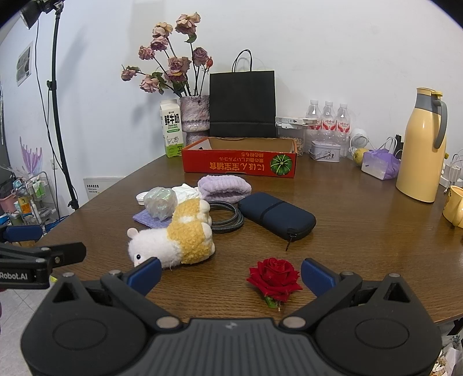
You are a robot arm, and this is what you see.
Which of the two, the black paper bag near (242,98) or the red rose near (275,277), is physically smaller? red rose
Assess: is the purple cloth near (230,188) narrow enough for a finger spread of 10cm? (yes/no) yes
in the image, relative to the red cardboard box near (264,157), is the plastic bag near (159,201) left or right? left
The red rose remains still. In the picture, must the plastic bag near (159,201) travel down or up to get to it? down
